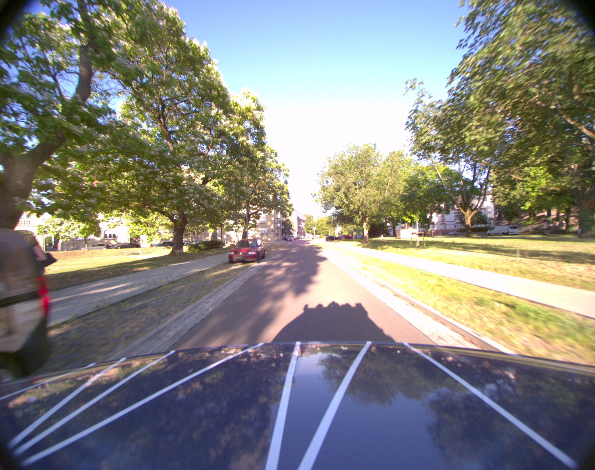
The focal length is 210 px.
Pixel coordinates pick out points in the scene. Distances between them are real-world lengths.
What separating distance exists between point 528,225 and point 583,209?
37.7 m

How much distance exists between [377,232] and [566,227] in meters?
32.7

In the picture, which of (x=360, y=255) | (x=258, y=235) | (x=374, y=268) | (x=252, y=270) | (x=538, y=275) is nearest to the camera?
(x=538, y=275)

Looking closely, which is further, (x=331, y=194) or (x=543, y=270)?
(x=331, y=194)

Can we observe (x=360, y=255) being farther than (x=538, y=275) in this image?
Yes

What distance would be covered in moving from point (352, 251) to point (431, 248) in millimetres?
5703

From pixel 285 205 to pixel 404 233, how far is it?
2034 centimetres

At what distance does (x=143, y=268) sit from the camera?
10.4 metres

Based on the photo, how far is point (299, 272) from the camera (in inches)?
366

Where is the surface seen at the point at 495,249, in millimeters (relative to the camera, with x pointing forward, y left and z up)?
(13102, -12327, -758)

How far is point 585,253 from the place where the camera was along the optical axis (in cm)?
960

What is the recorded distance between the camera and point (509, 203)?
143 feet

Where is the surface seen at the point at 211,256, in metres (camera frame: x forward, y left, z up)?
(16.95, 7.07, -1.57)

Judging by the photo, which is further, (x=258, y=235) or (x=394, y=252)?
(x=258, y=235)

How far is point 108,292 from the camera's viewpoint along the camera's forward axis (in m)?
6.36

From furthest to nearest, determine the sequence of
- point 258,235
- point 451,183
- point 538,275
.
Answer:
point 258,235
point 451,183
point 538,275

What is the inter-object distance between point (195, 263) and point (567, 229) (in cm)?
3848

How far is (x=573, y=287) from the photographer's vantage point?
199 inches

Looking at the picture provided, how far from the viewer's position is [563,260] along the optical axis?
8.02 metres

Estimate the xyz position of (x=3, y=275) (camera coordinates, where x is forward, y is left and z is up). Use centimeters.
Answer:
(194, 274, -36)

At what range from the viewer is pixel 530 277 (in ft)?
19.9

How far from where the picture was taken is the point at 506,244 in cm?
1609

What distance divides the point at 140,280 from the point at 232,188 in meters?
8.67
